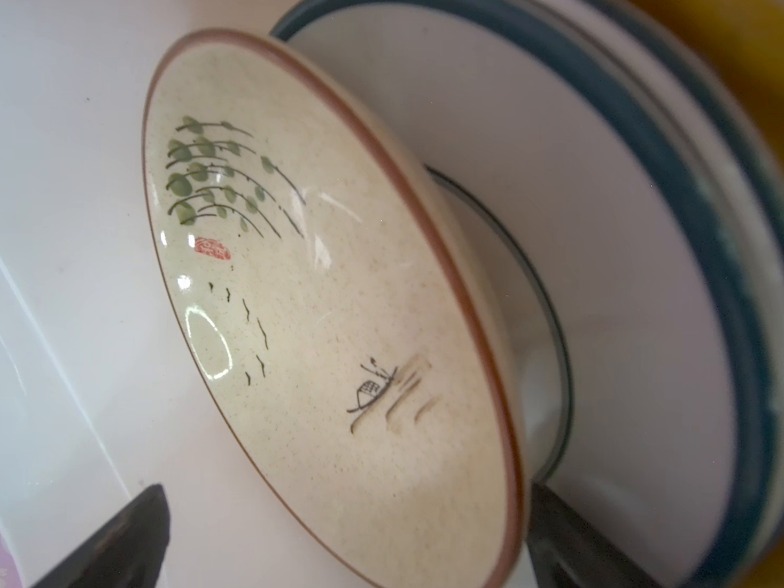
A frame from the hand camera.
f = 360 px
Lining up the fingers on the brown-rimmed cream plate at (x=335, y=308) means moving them 0.1 inches left and 1.1 inches up.
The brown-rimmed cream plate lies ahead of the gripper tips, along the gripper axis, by 2.0 inches.
